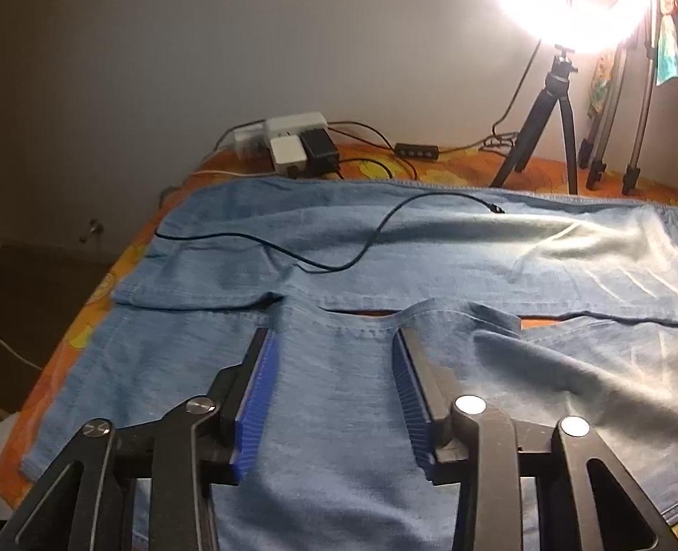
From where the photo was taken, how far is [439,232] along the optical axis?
0.347m

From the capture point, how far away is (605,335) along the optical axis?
9.57 inches

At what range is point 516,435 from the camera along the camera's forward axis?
0.215ft

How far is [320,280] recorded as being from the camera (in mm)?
318

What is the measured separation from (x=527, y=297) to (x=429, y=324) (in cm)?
11.0

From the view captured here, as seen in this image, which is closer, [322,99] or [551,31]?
[551,31]

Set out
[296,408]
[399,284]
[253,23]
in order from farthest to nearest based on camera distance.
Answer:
[253,23], [399,284], [296,408]

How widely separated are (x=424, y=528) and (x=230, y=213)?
35.6cm

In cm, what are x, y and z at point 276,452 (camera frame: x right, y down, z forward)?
(-3.8, 10.9, 19.8)

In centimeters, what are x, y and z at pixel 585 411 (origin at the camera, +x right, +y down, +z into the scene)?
(16.9, 10.0, 19.3)

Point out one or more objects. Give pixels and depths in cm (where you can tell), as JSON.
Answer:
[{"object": "power strip", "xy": [297, 120], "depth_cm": 46.7}, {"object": "thin black cable", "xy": [362, 252]}]

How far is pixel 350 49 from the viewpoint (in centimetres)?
44.2

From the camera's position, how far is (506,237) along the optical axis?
0.340 meters

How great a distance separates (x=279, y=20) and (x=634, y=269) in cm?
56.3

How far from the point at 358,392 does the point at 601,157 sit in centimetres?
46.5

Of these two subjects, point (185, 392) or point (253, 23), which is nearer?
point (185, 392)

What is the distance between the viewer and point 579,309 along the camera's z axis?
265 millimetres

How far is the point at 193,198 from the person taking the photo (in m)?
0.415
